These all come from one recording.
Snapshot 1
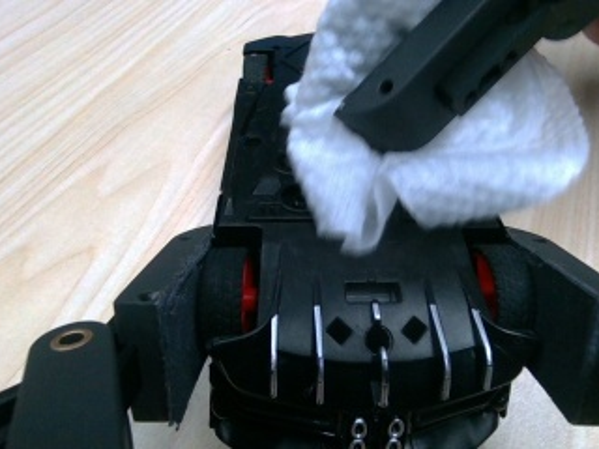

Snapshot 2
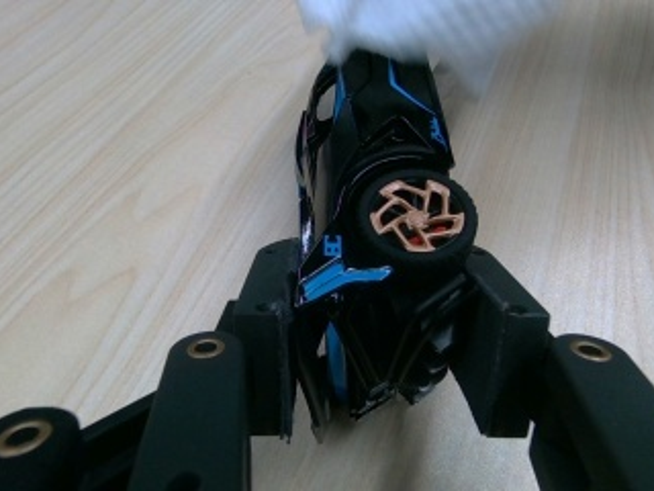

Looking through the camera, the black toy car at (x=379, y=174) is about 7.5 cm away.
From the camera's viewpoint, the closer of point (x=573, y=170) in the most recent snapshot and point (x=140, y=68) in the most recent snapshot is point (x=573, y=170) in the most recent snapshot.
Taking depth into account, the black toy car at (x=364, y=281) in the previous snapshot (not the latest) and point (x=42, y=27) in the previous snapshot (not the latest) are 23.6 cm apart.
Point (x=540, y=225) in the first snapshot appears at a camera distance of 13.2 cm.
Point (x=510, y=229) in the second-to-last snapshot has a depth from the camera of 8.6 cm.
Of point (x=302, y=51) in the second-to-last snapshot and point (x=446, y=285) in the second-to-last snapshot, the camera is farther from point (x=302, y=51) in the second-to-last snapshot.
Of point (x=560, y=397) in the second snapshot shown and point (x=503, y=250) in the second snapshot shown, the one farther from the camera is point (x=503, y=250) in the second snapshot shown.
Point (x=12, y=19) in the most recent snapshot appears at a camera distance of 26.5 cm.
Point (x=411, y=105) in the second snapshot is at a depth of 8.3 cm.
